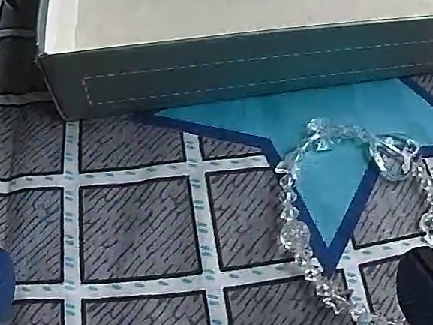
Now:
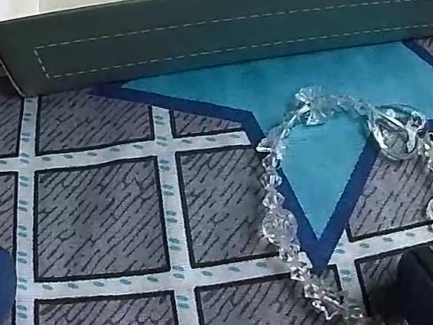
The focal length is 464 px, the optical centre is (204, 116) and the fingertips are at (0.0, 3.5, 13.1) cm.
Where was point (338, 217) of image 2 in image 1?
[345, 229]
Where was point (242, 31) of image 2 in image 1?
[262, 68]
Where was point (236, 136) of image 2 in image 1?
[256, 159]
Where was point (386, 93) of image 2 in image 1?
[385, 123]
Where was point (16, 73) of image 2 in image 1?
[61, 100]
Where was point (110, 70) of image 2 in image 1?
[147, 99]
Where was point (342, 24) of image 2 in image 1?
[348, 63]
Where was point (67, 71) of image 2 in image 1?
[109, 100]
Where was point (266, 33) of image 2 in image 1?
[282, 70]
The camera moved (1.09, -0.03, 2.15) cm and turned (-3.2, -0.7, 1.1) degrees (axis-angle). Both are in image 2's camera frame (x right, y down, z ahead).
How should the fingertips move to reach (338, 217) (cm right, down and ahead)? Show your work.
Match in image 1: (345, 229)
Lens distortion: significant, but it mostly cancels in the depth
With the camera's turn undone = (345, 229) rotated by (3.2, 0.7, -1.1) degrees = (351, 200)
Parallax in y = 200 − 217 = -17 px
Pixels from centre = 200 − 116 = 84 px
Depth = (focal length × move down − pixels from centre × move ahead) ÷ parallax = (464 × (-0.03) − 84 × 2.15) ÷ (-17) = (-13.92 − 180.6) ÷ (-17) = -194.52 ÷ (-17) = 11.4 cm
Right of the camera ≈ 3.5 cm
Down from the camera ≈ 2.6 cm
From the fingertips = (right, down, depth) − fingertips = (3.5, 2.6, 11.4) − (0.0, 3.5, 13.1) = (3.5, -0.9, -1.7) cm
Between the fingers? maybe
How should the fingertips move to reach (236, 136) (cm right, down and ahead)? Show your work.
Match in image 1: (256, 159)
Lens distortion: small
With the camera's turn undone = (256, 159) rotated by (3.2, 0.7, -1.1) degrees = (262, 132)
Parallax in x = 262 − 236 = 26 px
Pixels from centre = 262 − 204 = 58 px
Depth = (focal length × move right − pixels from centre × move ahead) ÷ parallax = (464 × 1.09 − 58 × 2.15) ÷ 26 = (505.76 − 124.7) ÷ 26 = 381.06 ÷ 26 = 14.7 cm
Right of the camera = (x − centre x) × depth ÷ focal length = (236 − 204) × 14.7 ÷ 464 = 1.0 cm
Down from the camera = (y − centre y) × depth ÷ focal length = (136 − 116) × 14.7 ÷ 464 = 0.6 cm
From the fingertips = (right, down, depth) − fingertips = (1.0, 0.6, 14.7) − (0.0, 3.5, 13.1) = (1.0, -2.9, 1.6) cm
Between the fingers? no
